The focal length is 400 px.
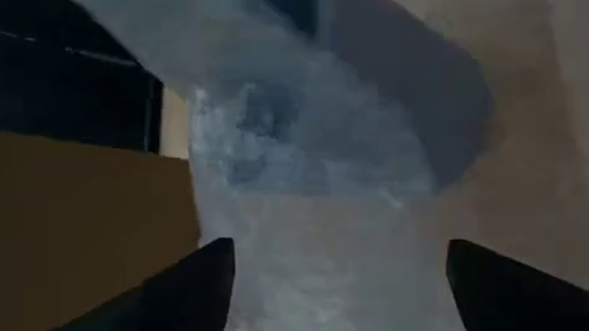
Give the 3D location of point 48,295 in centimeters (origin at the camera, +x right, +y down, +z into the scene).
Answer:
(-16.4, 8.7, 26.4)

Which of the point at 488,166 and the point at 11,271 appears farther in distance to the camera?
the point at 11,271

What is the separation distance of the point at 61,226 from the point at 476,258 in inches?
11.17

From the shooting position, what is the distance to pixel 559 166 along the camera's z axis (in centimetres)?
14.2

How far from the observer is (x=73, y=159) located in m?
0.30

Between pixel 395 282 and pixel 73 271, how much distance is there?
223 mm

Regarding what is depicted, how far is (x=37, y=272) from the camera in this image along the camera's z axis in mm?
265

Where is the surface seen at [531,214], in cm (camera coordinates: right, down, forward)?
(8.9, 1.8, 14.7)

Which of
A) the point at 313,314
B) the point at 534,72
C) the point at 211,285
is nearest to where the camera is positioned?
the point at 211,285

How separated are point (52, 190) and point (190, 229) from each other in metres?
0.11

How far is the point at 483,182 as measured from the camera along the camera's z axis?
16.6 centimetres

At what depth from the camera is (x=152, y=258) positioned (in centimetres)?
31.7

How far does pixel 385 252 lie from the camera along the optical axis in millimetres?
202

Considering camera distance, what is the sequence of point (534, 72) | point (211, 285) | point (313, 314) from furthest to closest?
point (313, 314), point (534, 72), point (211, 285)

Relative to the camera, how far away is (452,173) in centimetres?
17.2

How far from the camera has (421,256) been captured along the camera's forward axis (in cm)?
18.4

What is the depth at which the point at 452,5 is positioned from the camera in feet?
0.65

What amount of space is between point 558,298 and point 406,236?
126 millimetres

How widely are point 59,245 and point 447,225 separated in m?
0.26

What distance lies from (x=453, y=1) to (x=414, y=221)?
0.358ft

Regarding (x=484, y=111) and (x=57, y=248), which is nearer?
(x=484, y=111)

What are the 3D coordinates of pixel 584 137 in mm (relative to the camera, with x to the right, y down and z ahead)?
(102, -10, 137)

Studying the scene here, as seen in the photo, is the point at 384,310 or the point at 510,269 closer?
the point at 510,269
